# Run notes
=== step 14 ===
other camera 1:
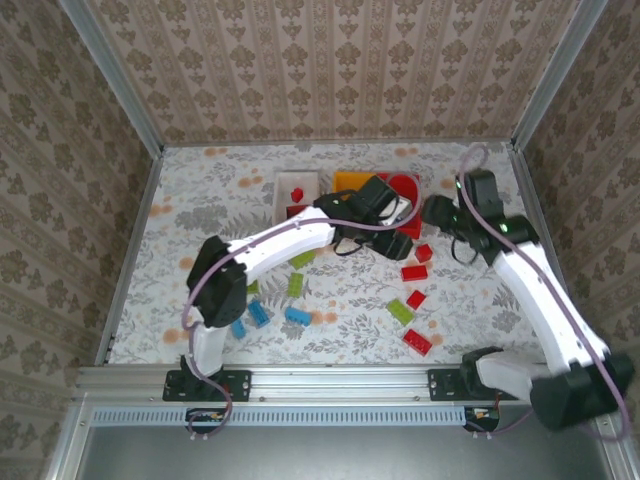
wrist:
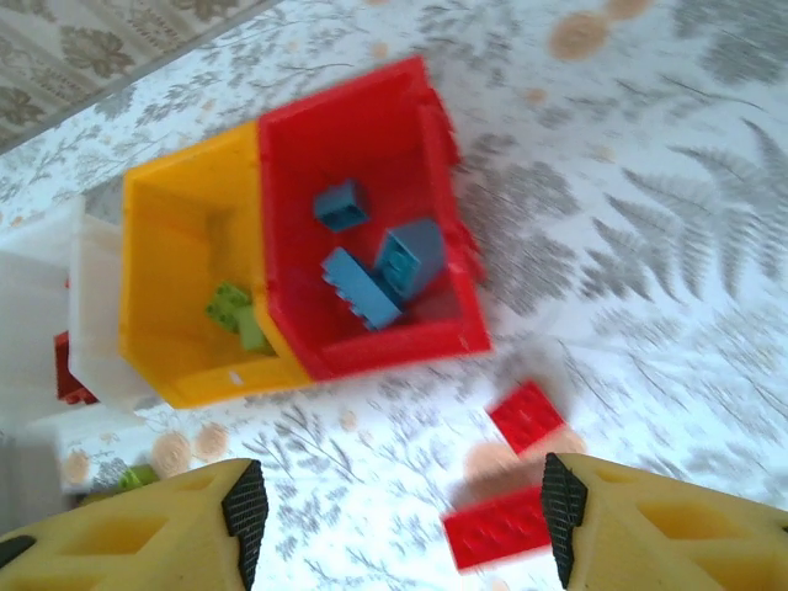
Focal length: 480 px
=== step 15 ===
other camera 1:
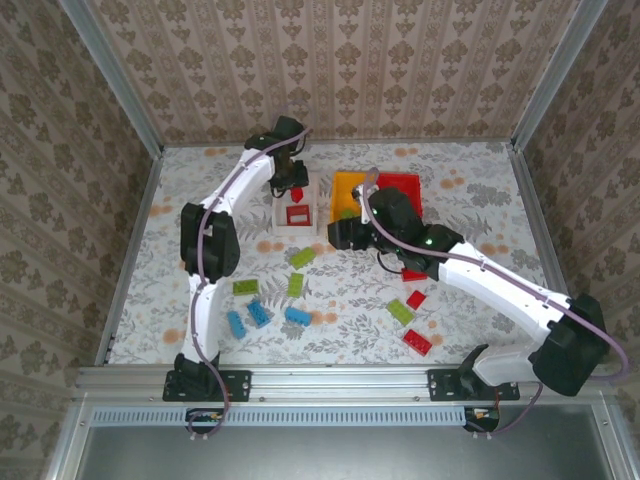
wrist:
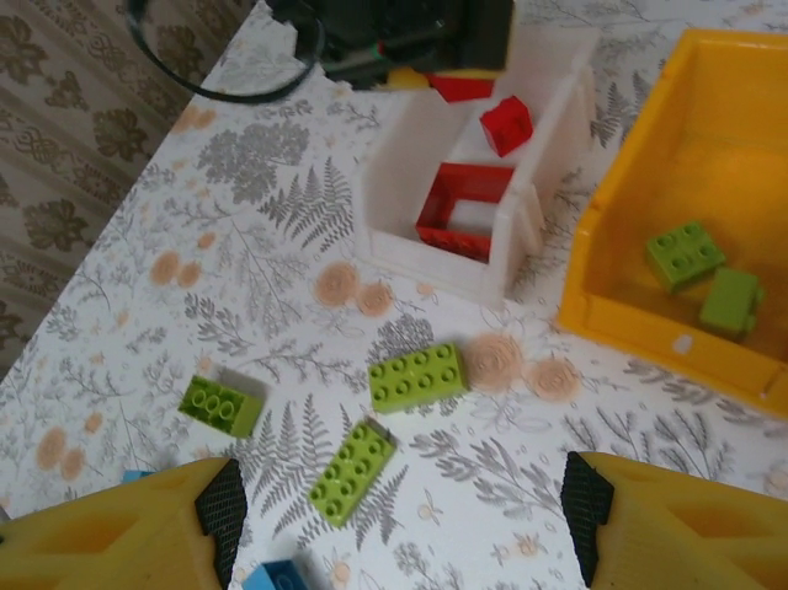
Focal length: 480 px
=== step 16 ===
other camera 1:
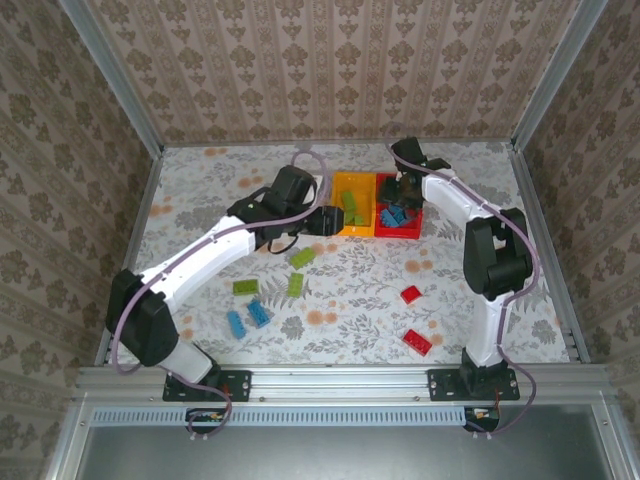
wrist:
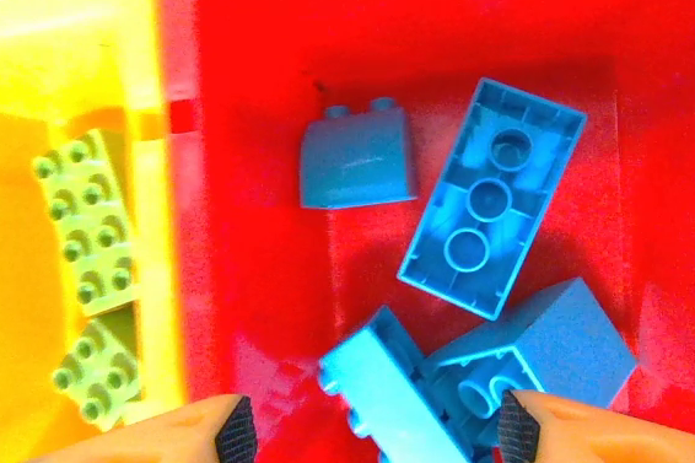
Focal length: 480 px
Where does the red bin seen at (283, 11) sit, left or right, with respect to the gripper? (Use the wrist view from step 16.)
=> Confirmed: left.
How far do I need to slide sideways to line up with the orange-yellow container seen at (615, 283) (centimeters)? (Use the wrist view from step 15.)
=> 13.9 cm right, roughly.
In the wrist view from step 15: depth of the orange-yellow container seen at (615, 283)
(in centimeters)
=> Its depth is about 30.5 cm.
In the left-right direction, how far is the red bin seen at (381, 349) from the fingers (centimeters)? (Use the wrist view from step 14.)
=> It's 0.9 cm left.
